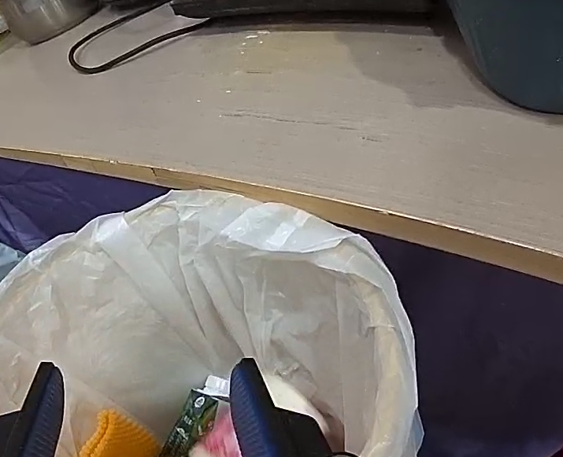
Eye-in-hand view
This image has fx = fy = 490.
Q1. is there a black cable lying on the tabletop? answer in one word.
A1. yes

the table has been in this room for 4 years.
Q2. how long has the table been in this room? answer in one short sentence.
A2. the table has been in this room for 4 years.

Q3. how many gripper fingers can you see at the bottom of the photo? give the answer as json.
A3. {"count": 2}

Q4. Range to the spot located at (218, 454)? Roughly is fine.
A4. ~12 inches.

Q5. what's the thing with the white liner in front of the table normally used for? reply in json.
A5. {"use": "holding trash"}

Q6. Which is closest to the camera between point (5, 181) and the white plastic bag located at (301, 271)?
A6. The white plastic bag located at (301, 271).

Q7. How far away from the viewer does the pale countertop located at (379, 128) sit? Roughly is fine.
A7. ~12 inches.

